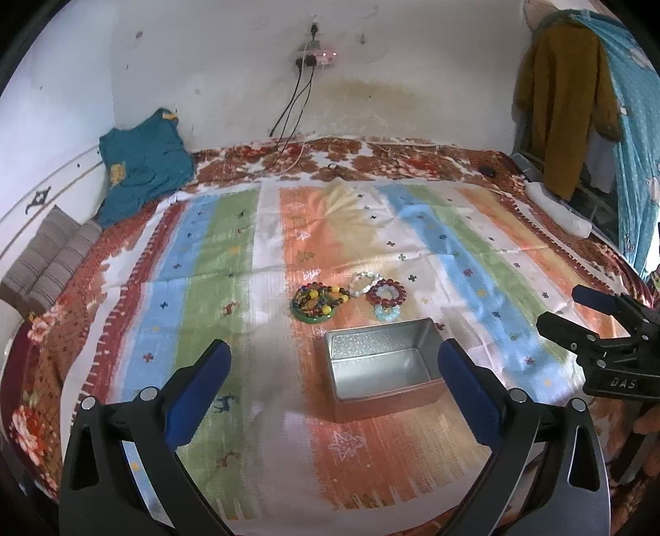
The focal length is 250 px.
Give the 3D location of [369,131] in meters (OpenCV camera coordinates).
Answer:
(0.163, -0.651, 1.038)

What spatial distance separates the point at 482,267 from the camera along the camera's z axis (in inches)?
20.04

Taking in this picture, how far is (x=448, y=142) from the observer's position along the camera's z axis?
1097 mm

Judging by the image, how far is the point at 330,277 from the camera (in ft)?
1.504

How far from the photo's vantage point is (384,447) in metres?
0.233

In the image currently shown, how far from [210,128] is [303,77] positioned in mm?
465

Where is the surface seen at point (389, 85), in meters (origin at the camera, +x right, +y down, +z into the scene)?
(0.246, -0.835, 0.894)

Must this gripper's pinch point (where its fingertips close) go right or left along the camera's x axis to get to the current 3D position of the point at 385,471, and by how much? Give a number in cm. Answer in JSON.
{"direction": "right", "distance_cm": 5.5}

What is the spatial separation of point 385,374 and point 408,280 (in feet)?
0.680

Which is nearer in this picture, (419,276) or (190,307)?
(190,307)

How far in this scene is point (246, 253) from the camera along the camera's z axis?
0.496 metres

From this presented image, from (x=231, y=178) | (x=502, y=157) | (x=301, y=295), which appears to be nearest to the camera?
(x=301, y=295)

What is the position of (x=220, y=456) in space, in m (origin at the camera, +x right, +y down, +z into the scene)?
(-0.129, 0.209, 0.210)

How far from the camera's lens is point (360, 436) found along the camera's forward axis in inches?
9.73

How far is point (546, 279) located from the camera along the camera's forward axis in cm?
49.2

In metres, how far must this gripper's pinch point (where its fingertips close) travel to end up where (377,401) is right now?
0.154

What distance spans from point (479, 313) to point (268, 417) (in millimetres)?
387

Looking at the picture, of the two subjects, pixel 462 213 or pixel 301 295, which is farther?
pixel 462 213

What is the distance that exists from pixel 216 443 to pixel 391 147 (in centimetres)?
116.3

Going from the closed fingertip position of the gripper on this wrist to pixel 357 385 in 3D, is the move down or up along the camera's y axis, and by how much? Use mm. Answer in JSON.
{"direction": "down", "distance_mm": 111}

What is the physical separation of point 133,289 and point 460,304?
642mm

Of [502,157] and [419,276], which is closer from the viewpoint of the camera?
[419,276]

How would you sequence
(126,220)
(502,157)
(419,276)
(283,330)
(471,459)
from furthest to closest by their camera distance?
(502,157) > (126,220) > (419,276) > (283,330) > (471,459)

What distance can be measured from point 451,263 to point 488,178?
0.790 meters

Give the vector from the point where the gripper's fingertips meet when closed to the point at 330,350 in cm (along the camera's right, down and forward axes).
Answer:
(-0.5, 6.4, 17.9)

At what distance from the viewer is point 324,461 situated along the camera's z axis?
219 mm

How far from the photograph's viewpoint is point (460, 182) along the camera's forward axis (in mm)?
923
